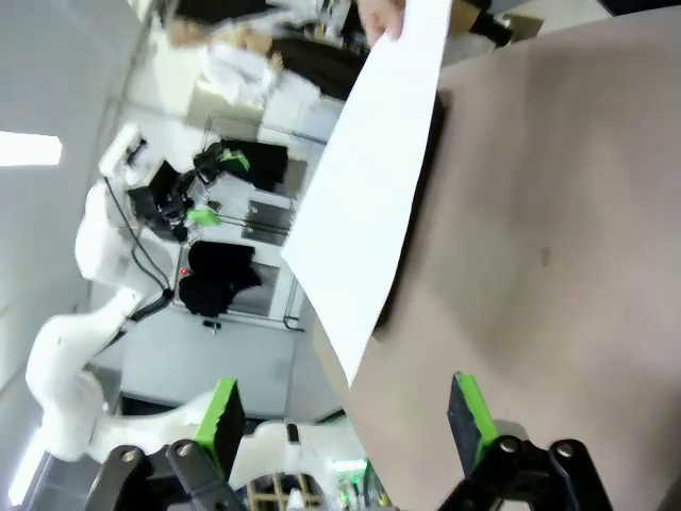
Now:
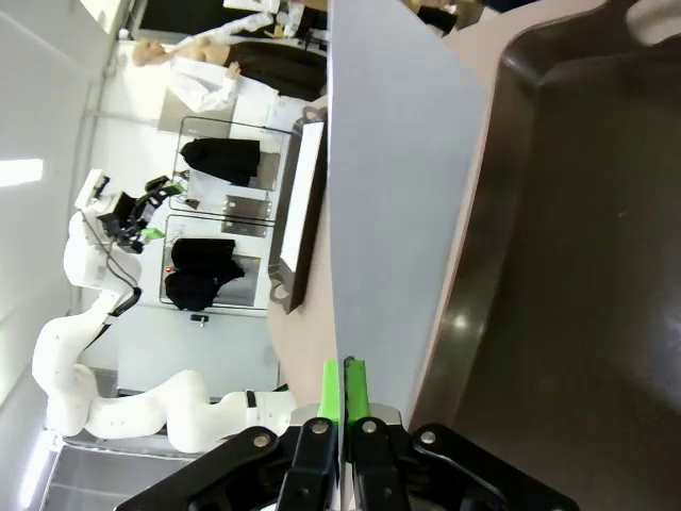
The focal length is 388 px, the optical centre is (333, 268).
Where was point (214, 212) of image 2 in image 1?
[235, 216]
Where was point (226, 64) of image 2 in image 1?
[268, 55]
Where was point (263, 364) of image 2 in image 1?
[273, 379]
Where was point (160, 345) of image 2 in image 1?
[167, 349]
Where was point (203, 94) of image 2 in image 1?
[240, 85]
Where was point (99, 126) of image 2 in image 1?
[122, 117]
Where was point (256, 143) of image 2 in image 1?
[284, 149]
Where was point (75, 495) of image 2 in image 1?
[65, 497]
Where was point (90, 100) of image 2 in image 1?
[116, 88]
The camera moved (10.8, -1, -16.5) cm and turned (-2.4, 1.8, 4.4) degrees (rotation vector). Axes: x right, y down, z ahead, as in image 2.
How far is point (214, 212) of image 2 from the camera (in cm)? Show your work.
In image 1: (235, 216)
Lens distortion: small
With the camera's turn undone = (235, 216) rotated by (2.4, -1.8, -4.4) degrees = (217, 207)
Disparity in y = 207 - 212 = -5 px, too small to triangulate
Estimated depth ≈ 388.3 cm
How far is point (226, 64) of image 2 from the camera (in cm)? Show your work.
In image 1: (268, 55)
Lens distortion: too large to triangulate
Estimated depth ≈ 186.2 cm
